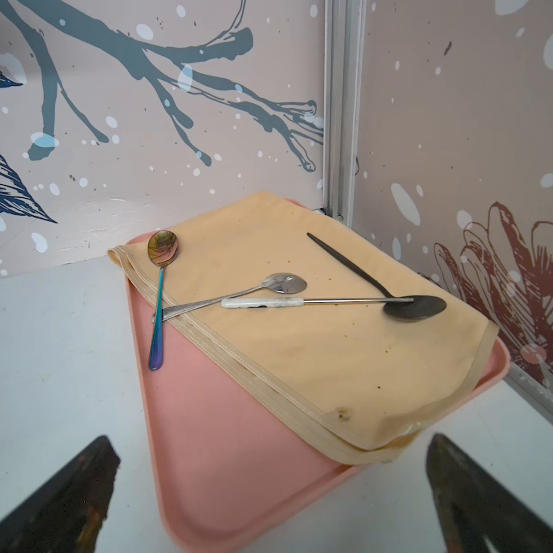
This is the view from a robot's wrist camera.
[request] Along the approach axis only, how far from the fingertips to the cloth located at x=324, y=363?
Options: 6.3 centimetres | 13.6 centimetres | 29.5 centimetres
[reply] 13.6 centimetres
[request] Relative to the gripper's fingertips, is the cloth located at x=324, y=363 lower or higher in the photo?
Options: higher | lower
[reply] higher
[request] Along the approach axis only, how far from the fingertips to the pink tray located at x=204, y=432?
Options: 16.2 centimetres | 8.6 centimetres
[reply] 8.6 centimetres
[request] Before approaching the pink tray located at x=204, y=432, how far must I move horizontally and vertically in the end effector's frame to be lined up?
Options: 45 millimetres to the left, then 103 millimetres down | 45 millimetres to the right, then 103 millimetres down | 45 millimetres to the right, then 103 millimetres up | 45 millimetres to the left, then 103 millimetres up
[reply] 45 millimetres to the left, then 103 millimetres down
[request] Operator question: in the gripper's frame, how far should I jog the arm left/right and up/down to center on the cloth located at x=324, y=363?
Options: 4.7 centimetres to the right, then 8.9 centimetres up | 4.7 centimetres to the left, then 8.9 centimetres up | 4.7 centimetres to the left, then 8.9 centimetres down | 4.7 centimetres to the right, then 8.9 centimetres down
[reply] 4.7 centimetres to the right, then 8.9 centimetres down
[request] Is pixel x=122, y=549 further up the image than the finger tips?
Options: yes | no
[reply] no
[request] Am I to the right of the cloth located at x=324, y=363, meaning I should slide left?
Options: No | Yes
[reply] No
